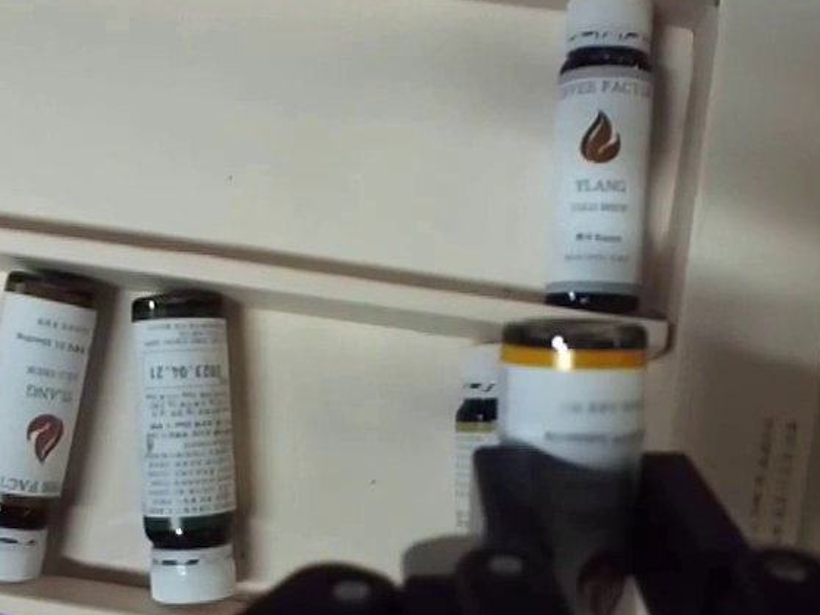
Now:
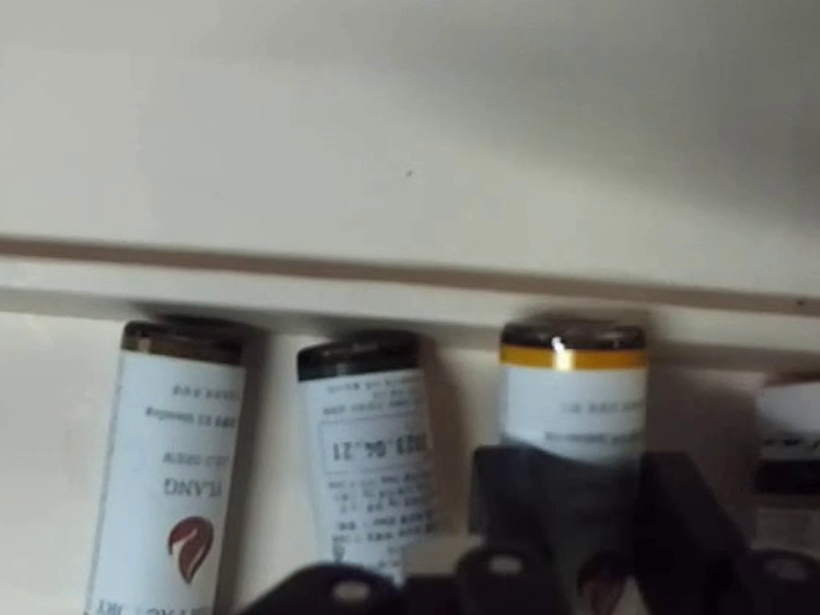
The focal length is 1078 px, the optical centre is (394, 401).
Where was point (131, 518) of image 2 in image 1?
[1, 413]
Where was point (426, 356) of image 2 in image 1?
[229, 311]
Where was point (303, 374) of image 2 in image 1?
[135, 316]
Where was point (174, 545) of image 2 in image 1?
[31, 433]
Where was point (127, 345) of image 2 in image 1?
[8, 287]
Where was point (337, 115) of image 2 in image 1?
[179, 131]
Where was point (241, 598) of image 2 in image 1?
[87, 481]
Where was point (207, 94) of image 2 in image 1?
[85, 109]
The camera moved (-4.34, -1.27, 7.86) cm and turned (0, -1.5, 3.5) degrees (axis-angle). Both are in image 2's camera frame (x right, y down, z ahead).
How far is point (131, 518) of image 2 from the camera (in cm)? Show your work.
Match in image 1: (1, 413)
Lens distortion: small
Corrected for the turn = (1, 413) rotated by (0, 1.5, -3.5) degrees = (34, 436)
Disparity in x = 34 − 131 = -97 px
Pixels from centre = 34 − 394 = -360 px
Depth = (focal length × move right − pixels from centre × move ahead) ÷ disparity = (1078 × (-4.34) − (-360) × 7.86) ÷ (-97) = (-4678.52 − (-2829.6)) ÷ (-97) = -1848.92 ÷ (-97) = 19.1 cm
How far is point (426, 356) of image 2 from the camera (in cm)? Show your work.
Match in image 1: (229, 311)
Lens distortion: small
Corrected for the turn = (229, 311) rotated by (0, 1.5, -3.5) degrees = (253, 321)
Disparity in x = 253 − 426 = -173 px
Pixels from centre = 253 − 394 = -141 px
Depth = (focal length × move right − pixels from centre × move ahead) ÷ disparity = (1078 × (-4.34) − (-141) × 7.86) ÷ (-173) = (-4678.52 − (-1108.26)) ÷ (-173) = -3570.26 ÷ (-173) = 20.6 cm
